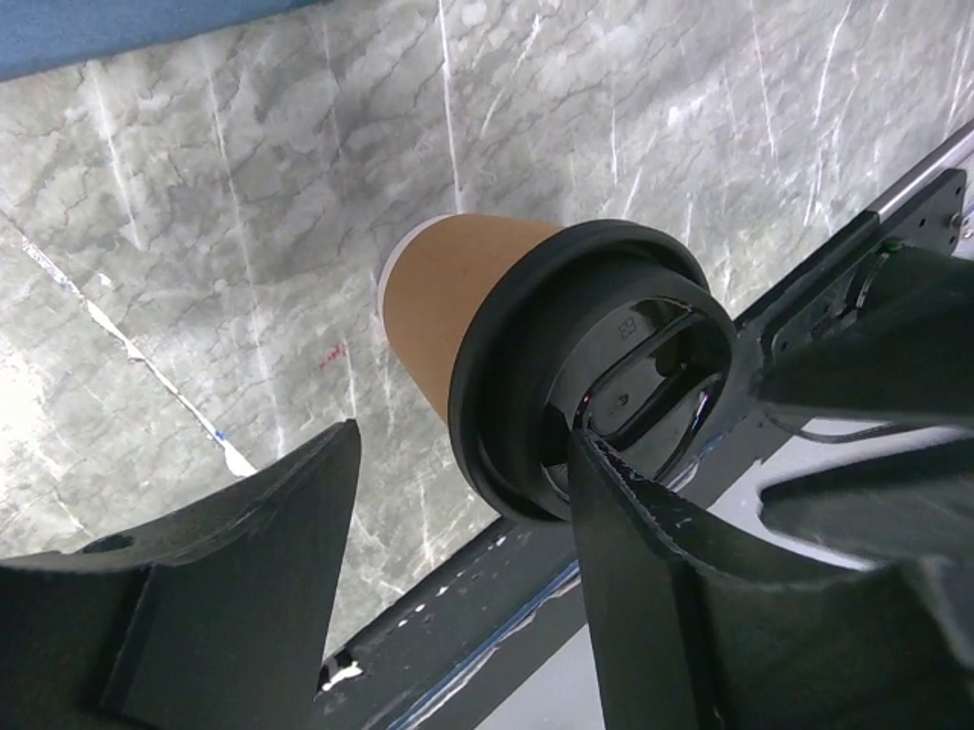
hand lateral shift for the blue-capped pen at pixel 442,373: Not in frame.
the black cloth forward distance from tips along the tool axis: Black cloth not visible.
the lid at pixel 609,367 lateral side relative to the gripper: Right.
